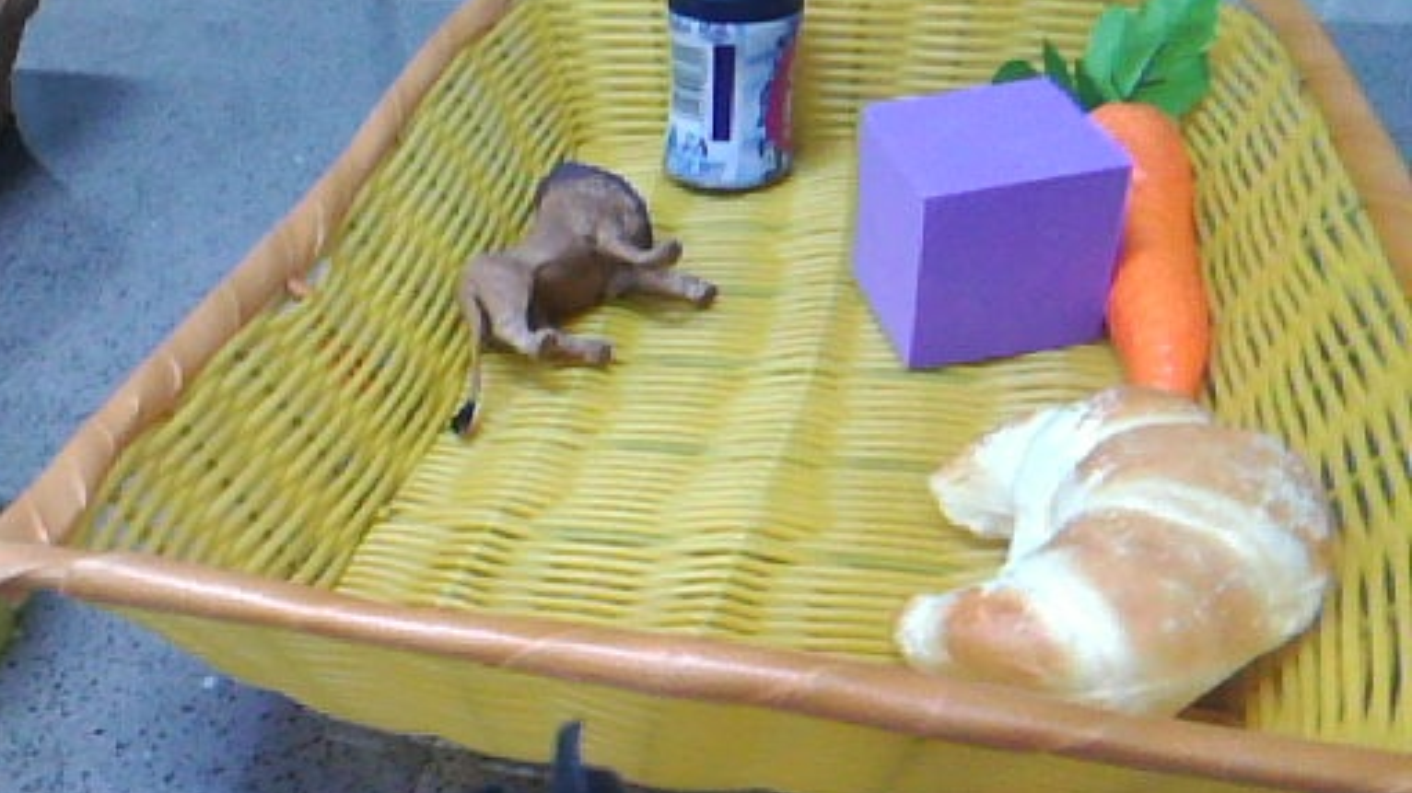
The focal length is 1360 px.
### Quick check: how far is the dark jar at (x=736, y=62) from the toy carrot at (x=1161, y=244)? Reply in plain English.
The distance is about 15 cm.

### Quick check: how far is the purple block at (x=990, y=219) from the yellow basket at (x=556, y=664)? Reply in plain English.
The distance is about 22 cm.

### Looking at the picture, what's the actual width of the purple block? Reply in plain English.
Approximately 8 cm.

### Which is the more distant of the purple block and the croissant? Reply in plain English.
The purple block is further.

